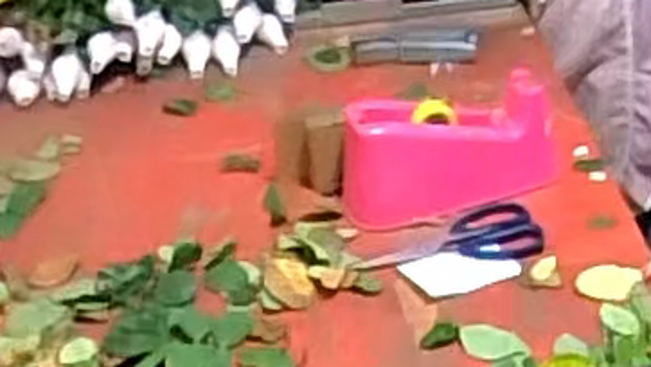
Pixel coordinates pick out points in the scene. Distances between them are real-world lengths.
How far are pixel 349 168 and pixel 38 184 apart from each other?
34.2 cm

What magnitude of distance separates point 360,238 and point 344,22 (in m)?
0.50

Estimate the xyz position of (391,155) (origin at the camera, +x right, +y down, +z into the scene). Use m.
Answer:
(0.061, -0.026, 1.064)

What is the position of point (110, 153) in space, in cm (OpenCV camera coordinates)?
(-22.7, -3.2, 125.5)

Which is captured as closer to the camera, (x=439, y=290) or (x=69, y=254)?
(x=439, y=290)

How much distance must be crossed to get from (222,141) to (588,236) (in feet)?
1.41

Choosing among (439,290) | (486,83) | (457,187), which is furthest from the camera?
(486,83)

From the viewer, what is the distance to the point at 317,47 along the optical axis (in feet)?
4.75

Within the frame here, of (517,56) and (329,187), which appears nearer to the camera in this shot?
(329,187)

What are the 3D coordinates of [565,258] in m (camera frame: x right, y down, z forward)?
(0.213, 0.067, 1.009)

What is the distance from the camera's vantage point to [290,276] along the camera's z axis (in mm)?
1011

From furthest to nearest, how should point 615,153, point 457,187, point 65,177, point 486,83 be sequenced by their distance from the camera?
point 615,153
point 486,83
point 65,177
point 457,187

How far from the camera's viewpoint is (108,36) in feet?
4.54

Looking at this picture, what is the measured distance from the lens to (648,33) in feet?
4.70

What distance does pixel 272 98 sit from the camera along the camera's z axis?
1.33 m

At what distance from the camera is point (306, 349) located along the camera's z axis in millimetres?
931

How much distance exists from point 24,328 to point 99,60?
1.570ft

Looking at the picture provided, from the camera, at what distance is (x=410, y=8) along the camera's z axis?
1534 millimetres

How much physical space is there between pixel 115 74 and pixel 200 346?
1.782 feet

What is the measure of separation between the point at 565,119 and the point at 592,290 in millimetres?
288

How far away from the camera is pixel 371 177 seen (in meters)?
1.06

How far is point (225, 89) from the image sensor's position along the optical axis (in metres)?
1.39

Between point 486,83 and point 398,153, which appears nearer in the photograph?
point 398,153
